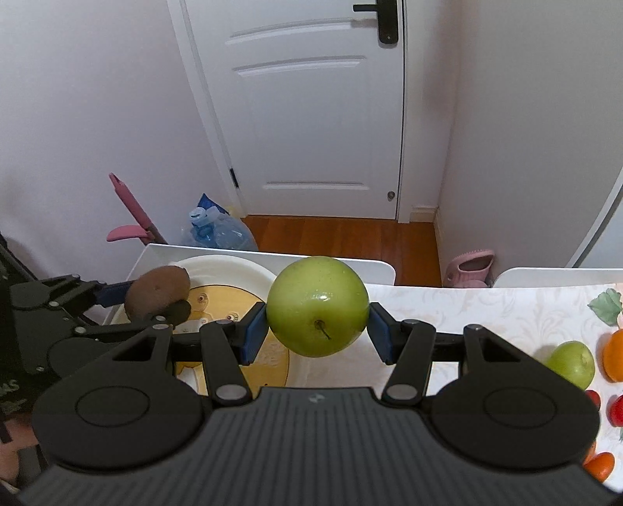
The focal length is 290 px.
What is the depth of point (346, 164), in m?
1.183
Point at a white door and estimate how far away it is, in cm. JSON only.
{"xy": [312, 117], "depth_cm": 104.8}
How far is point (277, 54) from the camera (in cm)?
87.5
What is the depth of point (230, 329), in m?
0.099
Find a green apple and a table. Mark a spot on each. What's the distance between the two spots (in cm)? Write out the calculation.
Green apple: pixel (317, 306), depth ~ 11.5 cm
Table: pixel (487, 308), depth ~ 23.9 cm
Offset in the image plane ~ 17.0 cm
Depth offset = 23.9 - 11.5 = 12.4 cm
Straight-line distance = sqrt(offset in the image plane**2 + depth offset**2) = sqrt(17.0**2 + 12.4**2) = 21.0 cm
